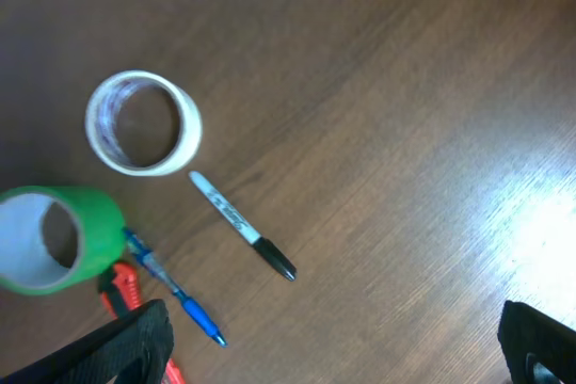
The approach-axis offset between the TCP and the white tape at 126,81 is 0.242 metres.
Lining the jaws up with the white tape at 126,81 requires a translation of 0.188 metres left and 0.034 metres up.
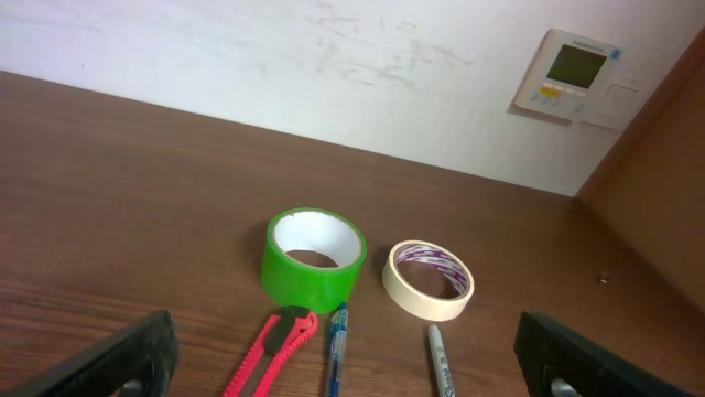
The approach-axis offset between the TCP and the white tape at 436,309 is 0.187 metres.
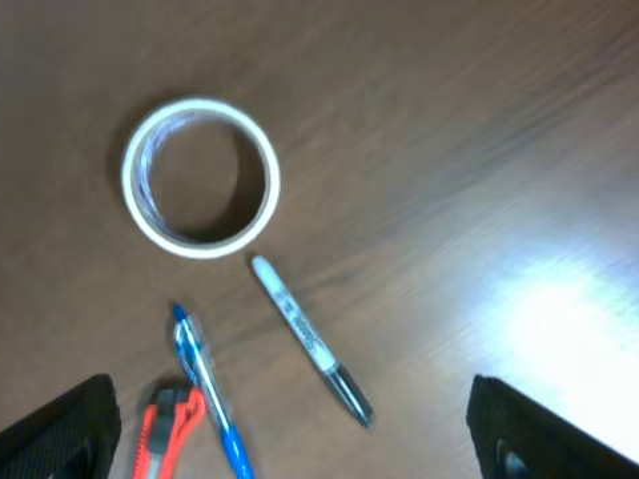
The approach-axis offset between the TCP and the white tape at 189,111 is 0.186 metres.
